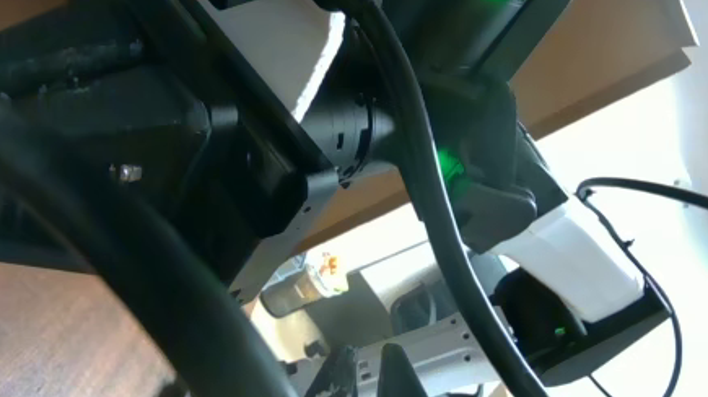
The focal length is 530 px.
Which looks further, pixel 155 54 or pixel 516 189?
pixel 516 189

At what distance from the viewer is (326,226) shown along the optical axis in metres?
1.01

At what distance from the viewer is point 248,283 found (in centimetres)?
16.2

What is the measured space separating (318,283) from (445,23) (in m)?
2.37

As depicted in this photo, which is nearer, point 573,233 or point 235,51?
point 235,51

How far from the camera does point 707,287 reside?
9.106 ft

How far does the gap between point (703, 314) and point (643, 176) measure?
924 mm

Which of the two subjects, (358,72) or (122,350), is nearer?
(358,72)

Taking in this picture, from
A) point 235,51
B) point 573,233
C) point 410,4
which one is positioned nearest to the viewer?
point 235,51

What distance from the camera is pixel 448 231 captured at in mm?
145

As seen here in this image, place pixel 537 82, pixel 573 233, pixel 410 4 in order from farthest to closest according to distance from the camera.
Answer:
pixel 537 82 > pixel 573 233 > pixel 410 4

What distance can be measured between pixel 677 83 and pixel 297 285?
80.43 inches

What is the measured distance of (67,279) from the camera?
20.92 inches

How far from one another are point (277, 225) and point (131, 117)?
4.6 centimetres

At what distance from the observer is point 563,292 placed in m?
0.38

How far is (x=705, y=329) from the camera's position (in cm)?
287.1

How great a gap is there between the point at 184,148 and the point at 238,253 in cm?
3.6

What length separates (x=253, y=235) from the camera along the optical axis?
149mm

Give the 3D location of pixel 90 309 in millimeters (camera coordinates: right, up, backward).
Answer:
(-262, -111, -538)

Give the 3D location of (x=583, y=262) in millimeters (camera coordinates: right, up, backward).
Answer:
(155, -43, -350)

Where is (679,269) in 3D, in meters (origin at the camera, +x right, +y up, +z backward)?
(1.750, -0.380, -2.759)

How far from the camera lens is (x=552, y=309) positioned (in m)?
0.43

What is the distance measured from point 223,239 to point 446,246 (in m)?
0.06
